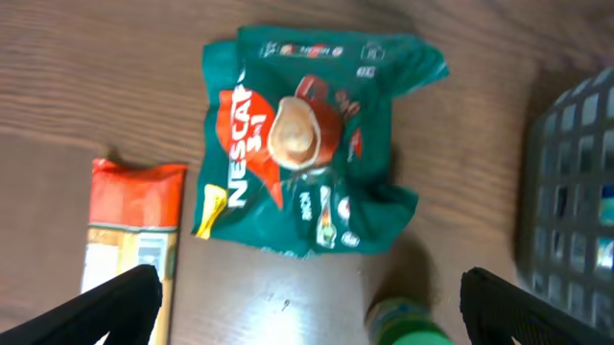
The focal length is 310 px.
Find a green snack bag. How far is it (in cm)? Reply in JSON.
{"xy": [299, 199], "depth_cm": 24.5}
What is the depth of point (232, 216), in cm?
27.2
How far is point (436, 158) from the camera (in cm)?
32.7
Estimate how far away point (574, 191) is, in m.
0.23
